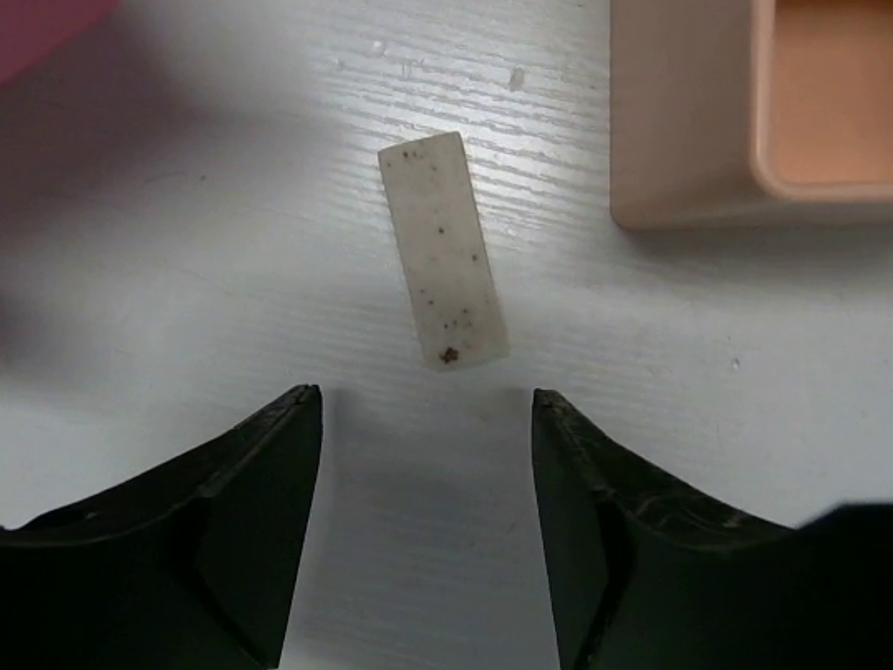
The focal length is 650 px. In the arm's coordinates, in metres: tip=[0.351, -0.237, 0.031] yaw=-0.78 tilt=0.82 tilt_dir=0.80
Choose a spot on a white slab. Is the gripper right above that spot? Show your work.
White slab: pixel (461, 327)
Spot straight below the gripper: (427, 390)
Offset right in the image ~ 0.009 m
Offset up in the image ~ 0.017 m
Image right, in the arm's axes = (cos(yaw), sin(yaw)) = (cos(-0.78), sin(-0.78)) = (0.711, -0.703)
Image up, in the arm's axes = (-sin(yaw), cos(yaw)) = (0.703, 0.711)
Move = offset right * image right + offset up * image up = 0.009 * (0.711, -0.703) + 0.017 * (0.703, 0.711) = (0.018, 0.006) m
Goal = tip + move = (0.351, -0.237) + (0.018, 0.006) = (0.369, -0.231) m
Distance to move = sqrt(0.018**2 + 0.006**2) = 0.019 m
Lined up (within 0.02 m)? 0.019 < 0.02, so yes
